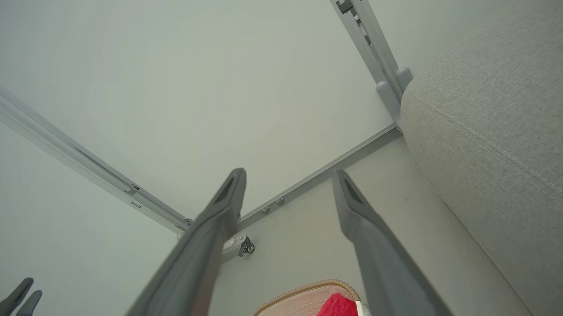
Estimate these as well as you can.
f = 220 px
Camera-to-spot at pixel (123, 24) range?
21.9 in
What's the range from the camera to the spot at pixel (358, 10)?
21.8 in
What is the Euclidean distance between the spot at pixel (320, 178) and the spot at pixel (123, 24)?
31.8 in
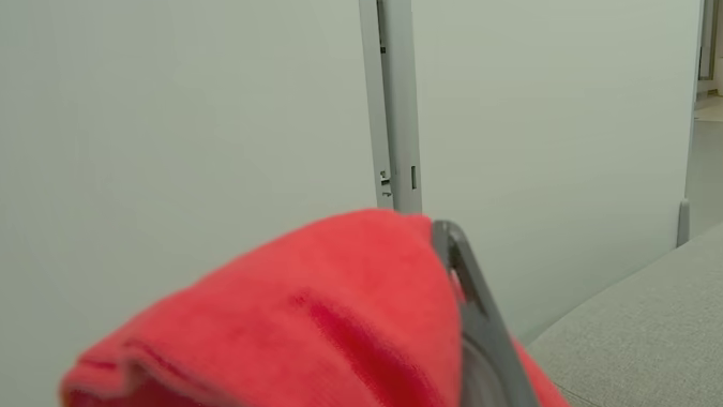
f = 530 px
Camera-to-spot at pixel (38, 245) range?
19.4 in
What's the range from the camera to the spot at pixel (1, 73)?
17.9 in
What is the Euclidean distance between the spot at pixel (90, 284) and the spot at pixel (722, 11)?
190.3 in
